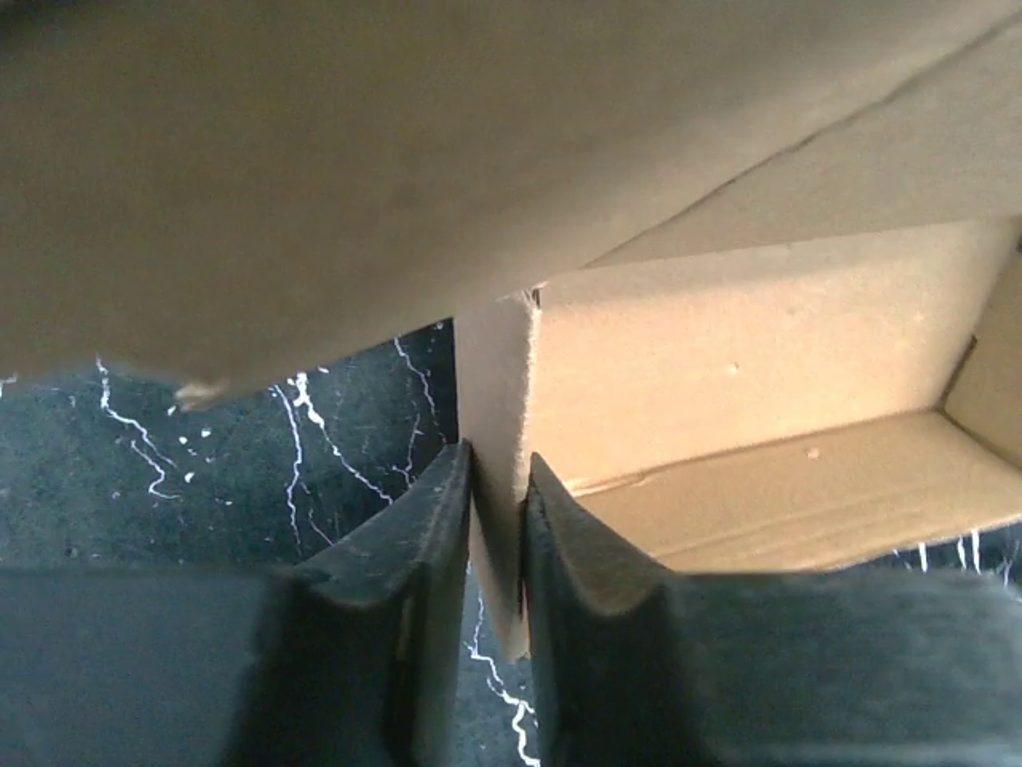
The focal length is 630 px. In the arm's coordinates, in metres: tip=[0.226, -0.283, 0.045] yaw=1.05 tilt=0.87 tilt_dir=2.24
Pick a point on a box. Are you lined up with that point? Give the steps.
Box: pixel (796, 406)
Going straight down, the gripper lands at: (452, 447)
Error right in the picture: about 0.105 m
Error up in the picture: about 0.008 m
Picture right, in the arm's axes = (cos(yaw), sin(yaw)) = (cos(1.05), sin(1.05)) = (0.498, 0.867)
Picture up, in the arm's axes = (-sin(yaw), cos(yaw)) = (-0.867, 0.498)
Move = error right * picture right + error up * picture up = 0.105 * (0.498, 0.867) + 0.008 * (-0.867, 0.498) = (0.045, 0.095) m
New position = tip + move = (0.226, -0.283) + (0.045, 0.095) = (0.271, -0.188) m
Distance to move = sqrt(0.045^2 + 0.095^2) = 0.105 m
Lined up (within 0.02 m)? 0.105 >= 0.02, so no
